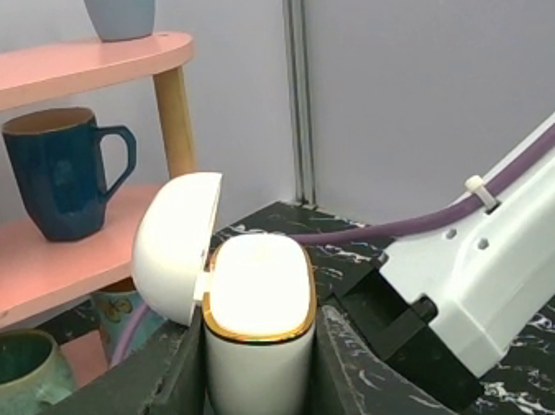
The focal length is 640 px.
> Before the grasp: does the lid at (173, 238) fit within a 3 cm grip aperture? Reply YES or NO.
YES
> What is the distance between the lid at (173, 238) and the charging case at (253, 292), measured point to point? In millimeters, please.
19 mm
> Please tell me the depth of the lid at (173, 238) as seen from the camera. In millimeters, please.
122 mm
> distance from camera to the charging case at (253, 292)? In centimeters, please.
13 cm
